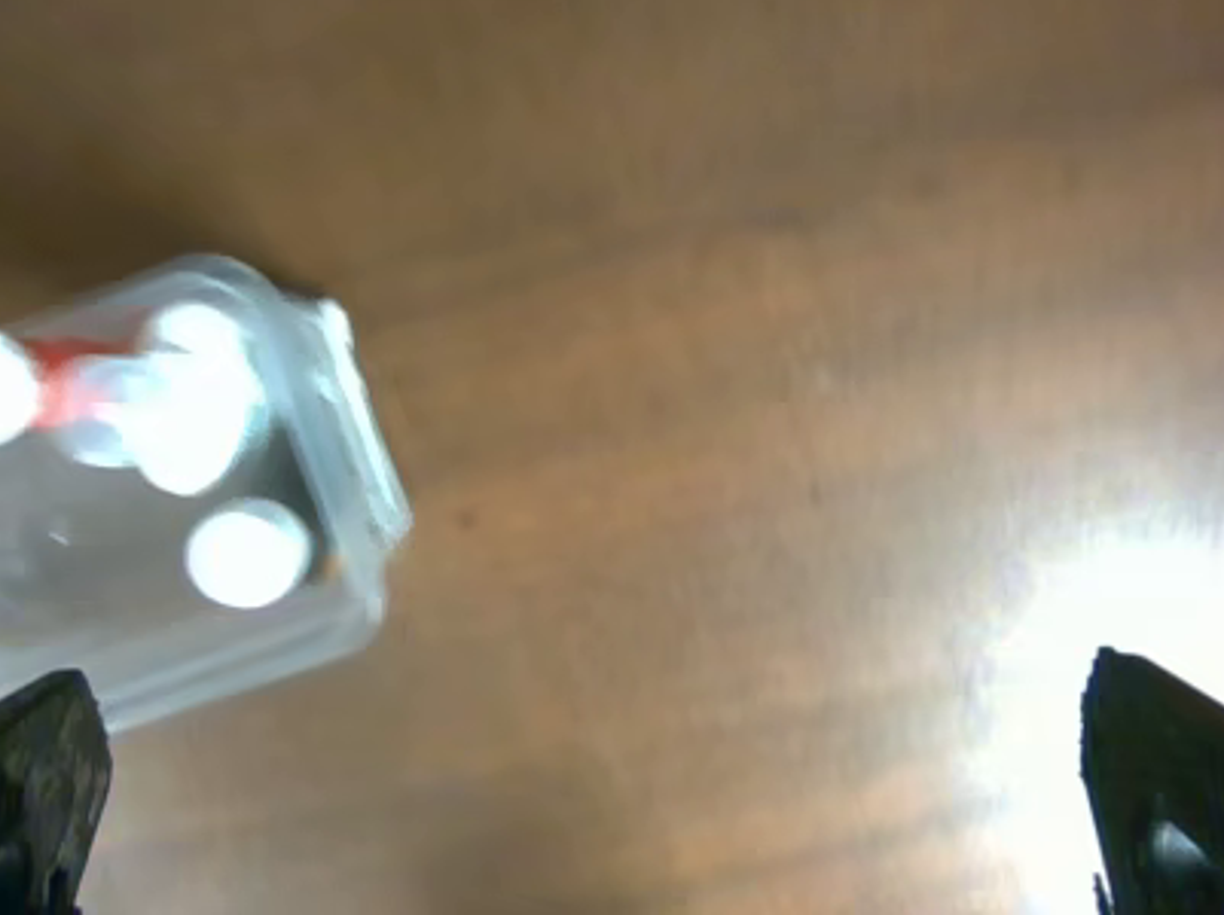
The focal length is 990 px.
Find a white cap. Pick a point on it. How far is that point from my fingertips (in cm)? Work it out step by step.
Where the fingertips would meet: pixel (550, 726), depth ≈ 9.5 cm
White cap: pixel (251, 538), depth ≈ 29.7 cm
Ahead = object depth − fingertip depth = 29.7 − 9.5 = 20.2 cm
Right of the fingertips ≈ -9.0 cm
Down from the fingertips ≈ 1.8 cm
Straight-line distance = √(ahead² + right² + down²) = √(20.2² + (-9.0)² + 1.8²) = 22.2 cm
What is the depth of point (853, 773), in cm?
40.1
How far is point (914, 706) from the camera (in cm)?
39.7
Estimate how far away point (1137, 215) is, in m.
0.38
